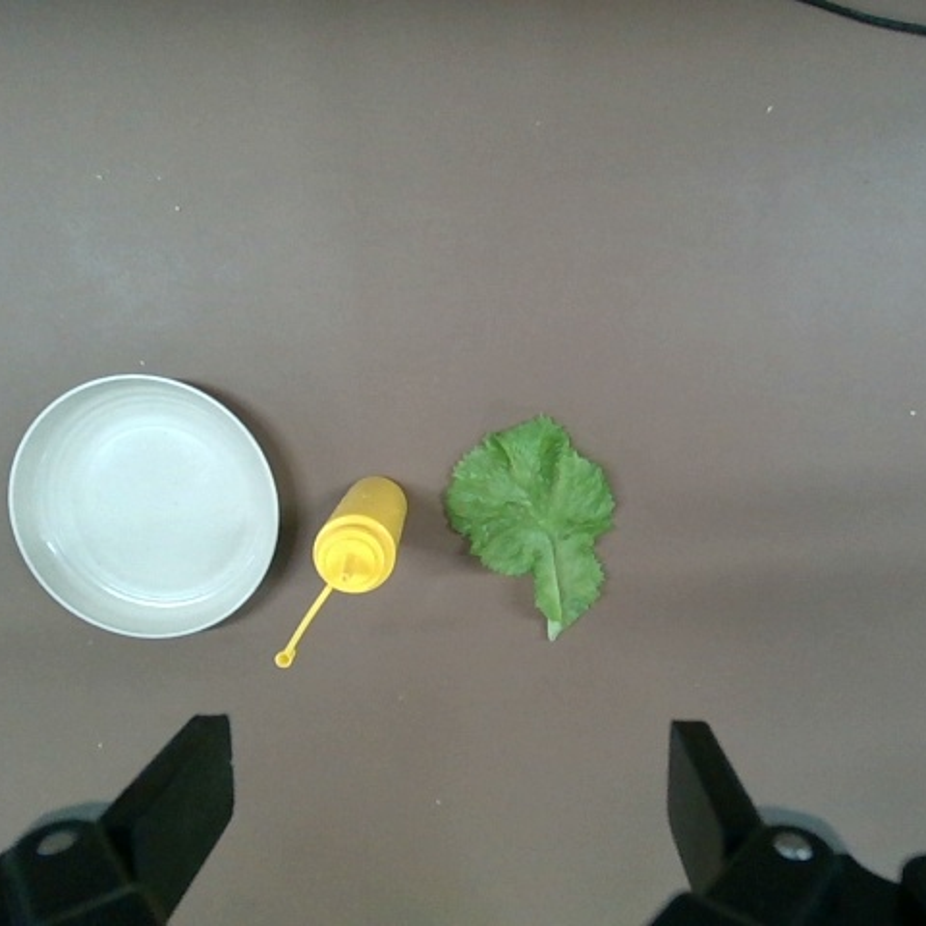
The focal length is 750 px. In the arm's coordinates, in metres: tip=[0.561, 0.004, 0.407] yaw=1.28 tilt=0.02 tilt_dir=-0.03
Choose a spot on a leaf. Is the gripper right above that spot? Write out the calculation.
Leaf: pixel (529, 502)
Going straight down, the gripper lands at: (484, 478)
Gap right in the picture: about 0.033 m
Gap up in the picture: about -0.018 m
Picture right, in the arm's axes = (cos(yaw), sin(yaw)) = (cos(1.28), sin(1.28)) = (0.287, 0.958)
Picture up, in the arm's axes = (-sin(yaw), cos(yaw)) = (-0.958, 0.287)
Move = gap right * picture right + gap up * picture up = 0.033 * (0.287, 0.958) + (-0.018) * (-0.958, 0.287) = (0.027, 0.026) m
New position = tip + move = (0.561, 0.004) + (0.027, 0.026) = (0.588, 0.030) m
Length of the move = sqrt(0.027^2 + 0.026^2) = 0.037 m
Lined up (within 0.02 m)? 0.037 >= 0.02, so no
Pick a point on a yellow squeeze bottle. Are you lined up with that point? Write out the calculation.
Yellow squeeze bottle: pixel (357, 541)
Going straight down, the gripper lands at: (484, 478)
Gap right in the picture: about -0.071 m
Gap up in the picture: about -0.018 m
Picture right, in the arm's axes = (cos(yaw), sin(yaw)) = (cos(1.28), sin(1.28)) = (0.287, 0.958)
Picture up, in the arm's axes = (-sin(yaw), cos(yaw)) = (-0.958, 0.287)
Move = gap right * picture right + gap up * picture up = -0.071 * (0.287, 0.958) + (-0.018) * (-0.958, 0.287) = (-0.003, -0.073) m
New position = tip + move = (0.561, 0.004) + (-0.003, -0.073) = (0.558, -0.069) m
Length of the move = sqrt((-0.003)^2 + (-0.073)^2) = 0.073 m
Lined up (within 0.02 m)? 0.073 >= 0.02, so no
